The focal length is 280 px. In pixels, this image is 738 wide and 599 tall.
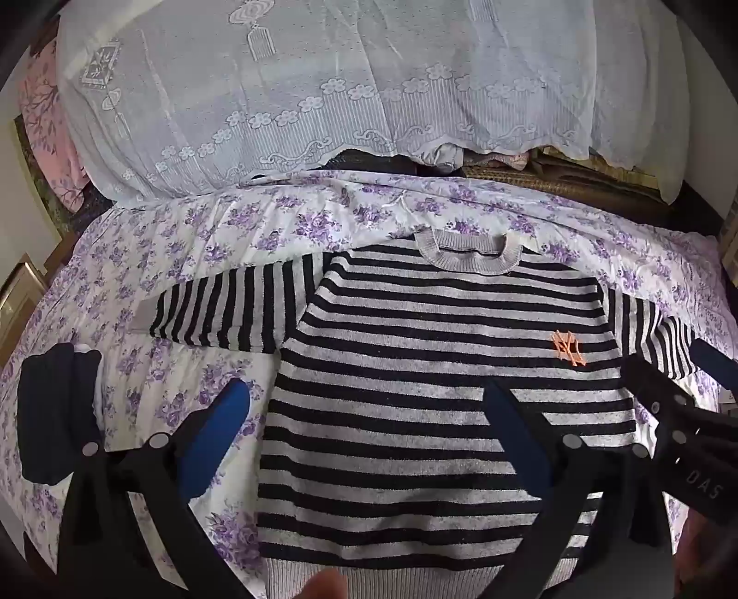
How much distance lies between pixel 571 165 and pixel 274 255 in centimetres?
66.8

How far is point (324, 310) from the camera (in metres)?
0.343

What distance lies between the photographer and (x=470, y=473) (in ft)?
0.652

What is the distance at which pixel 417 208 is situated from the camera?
0.443 metres

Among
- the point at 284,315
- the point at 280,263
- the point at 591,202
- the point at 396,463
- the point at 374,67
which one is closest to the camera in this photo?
the point at 396,463

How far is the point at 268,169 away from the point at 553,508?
2.367ft

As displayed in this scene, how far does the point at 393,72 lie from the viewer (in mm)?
426

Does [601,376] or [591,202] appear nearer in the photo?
[601,376]

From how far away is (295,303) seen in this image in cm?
34.0

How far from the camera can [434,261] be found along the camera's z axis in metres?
0.389

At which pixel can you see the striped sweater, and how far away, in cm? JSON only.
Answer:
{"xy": [415, 392], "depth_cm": 26.8}

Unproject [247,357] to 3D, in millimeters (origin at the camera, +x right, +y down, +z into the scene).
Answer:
(-133, 62, 297)

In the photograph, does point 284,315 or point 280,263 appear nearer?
point 284,315

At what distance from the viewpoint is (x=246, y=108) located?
479 millimetres

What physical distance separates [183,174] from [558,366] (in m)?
0.877

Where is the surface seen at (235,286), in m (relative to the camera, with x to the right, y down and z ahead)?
(-0.180, -0.021, 0.361)

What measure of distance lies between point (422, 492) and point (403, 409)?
8.4 centimetres

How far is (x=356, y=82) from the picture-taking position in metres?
0.452
